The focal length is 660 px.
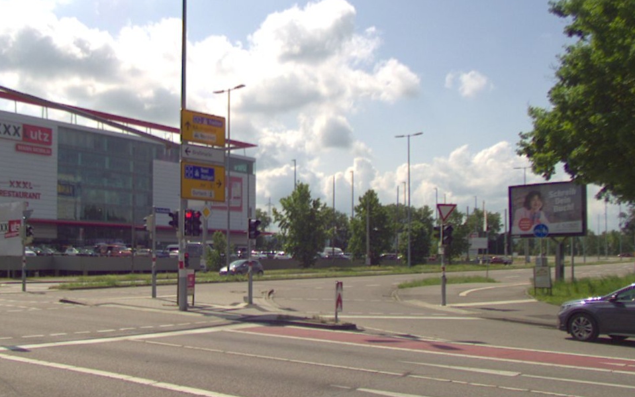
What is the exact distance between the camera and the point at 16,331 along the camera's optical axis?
1347 centimetres

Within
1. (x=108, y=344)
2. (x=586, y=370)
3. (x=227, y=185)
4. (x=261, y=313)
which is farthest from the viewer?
(x=227, y=185)

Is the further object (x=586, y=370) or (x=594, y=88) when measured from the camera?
(x=594, y=88)

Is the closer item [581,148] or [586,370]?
[586,370]

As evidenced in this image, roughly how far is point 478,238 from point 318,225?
34.6 meters

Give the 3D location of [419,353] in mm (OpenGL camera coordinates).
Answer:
(1807, -2760, -12460)

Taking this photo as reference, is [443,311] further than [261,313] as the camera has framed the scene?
Yes

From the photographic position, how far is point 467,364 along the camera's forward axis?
11.3 metres

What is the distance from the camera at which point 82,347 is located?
36.6 ft

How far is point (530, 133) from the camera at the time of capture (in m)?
25.4

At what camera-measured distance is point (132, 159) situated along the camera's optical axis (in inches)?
2285

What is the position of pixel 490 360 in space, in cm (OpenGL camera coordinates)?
(290, -271, -1189)

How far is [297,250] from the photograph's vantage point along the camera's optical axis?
80334 millimetres

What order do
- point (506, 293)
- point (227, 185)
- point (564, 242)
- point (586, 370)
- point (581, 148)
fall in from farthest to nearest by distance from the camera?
point (564, 242) > point (506, 293) > point (581, 148) > point (227, 185) > point (586, 370)

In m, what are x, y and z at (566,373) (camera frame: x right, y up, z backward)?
(3.68, -2.59, -10.70)

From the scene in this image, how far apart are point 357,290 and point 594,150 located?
553 inches

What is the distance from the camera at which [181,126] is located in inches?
902

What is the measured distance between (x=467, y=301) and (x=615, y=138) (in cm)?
841

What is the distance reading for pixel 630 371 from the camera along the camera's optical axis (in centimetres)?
1110

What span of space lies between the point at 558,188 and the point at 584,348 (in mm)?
24348

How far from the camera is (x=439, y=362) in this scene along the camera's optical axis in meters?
11.5

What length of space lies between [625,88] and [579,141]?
90.1 inches

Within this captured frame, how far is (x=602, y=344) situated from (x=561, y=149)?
33.7 ft
